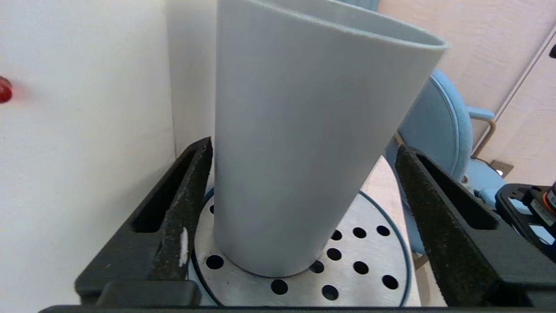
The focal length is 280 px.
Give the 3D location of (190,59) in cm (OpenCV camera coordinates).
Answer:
(-3.9, -4.4, 12.2)

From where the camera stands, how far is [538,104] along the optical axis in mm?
1092

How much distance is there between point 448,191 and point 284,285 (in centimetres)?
9.3

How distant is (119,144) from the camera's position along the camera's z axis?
10.9 cm

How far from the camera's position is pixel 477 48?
40.43 inches

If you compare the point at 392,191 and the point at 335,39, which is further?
the point at 392,191

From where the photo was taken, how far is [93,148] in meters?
0.103

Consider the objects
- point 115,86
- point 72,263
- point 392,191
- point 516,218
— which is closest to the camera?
point 115,86

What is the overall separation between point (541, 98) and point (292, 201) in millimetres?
1418

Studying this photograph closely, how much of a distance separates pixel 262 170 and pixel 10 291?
0.126 m

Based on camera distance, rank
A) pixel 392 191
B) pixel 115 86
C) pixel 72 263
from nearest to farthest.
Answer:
pixel 115 86 < pixel 72 263 < pixel 392 191

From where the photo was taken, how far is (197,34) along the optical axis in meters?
0.121

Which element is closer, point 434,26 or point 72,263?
point 72,263

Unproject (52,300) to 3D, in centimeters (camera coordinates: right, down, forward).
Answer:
(-11.1, 6.9, 13.6)

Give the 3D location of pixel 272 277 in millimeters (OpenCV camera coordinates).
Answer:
(-4, 62, 149)

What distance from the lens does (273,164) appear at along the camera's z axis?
0.321 ft

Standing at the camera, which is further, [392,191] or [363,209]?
[392,191]

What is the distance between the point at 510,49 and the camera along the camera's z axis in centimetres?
101.3

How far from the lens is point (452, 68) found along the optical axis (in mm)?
1074

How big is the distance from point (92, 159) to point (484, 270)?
0.430 feet

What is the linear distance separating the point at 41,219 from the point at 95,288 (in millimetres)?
65

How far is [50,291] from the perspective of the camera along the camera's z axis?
0.418 feet

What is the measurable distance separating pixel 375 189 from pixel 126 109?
0.259 metres
